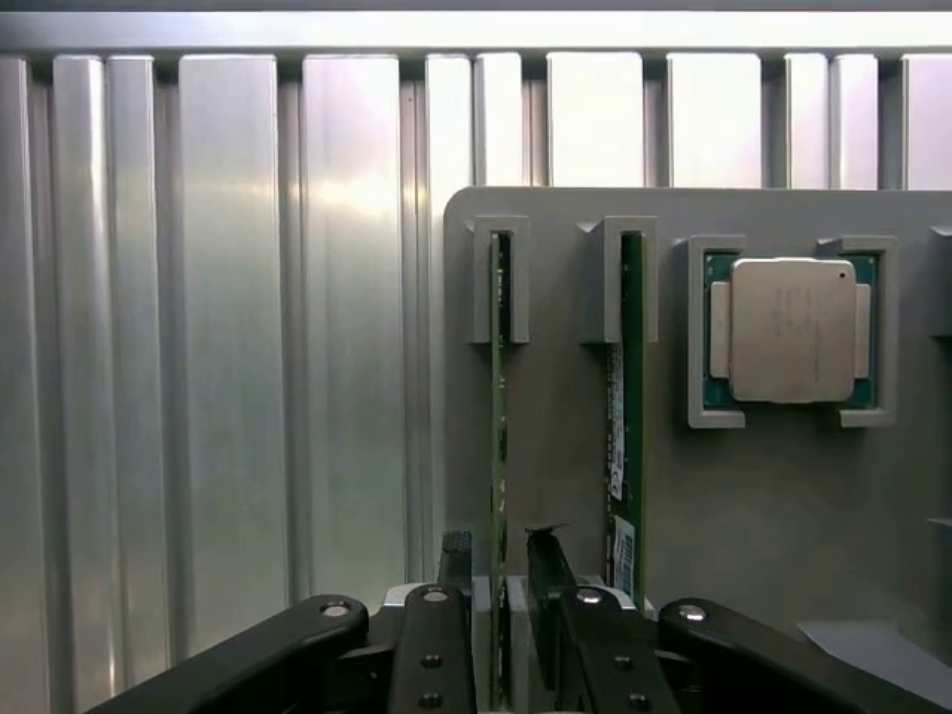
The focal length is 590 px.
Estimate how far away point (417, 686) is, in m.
0.076
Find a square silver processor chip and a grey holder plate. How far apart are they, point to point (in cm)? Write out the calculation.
Square silver processor chip: at (789, 329), depth ≈ 17.3 cm
Grey holder plate: at (565, 491), depth ≈ 18.6 cm
Difference in the image plane ≈ 8.2 cm
Depth difference = 18.6 − 17.3 = 1.3 cm
Straight-line distance = √(difference in the image plane² + depth difference²) = √(8.2² + 1.3²) = 8.3 cm
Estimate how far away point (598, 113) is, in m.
0.191
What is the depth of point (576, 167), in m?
0.191
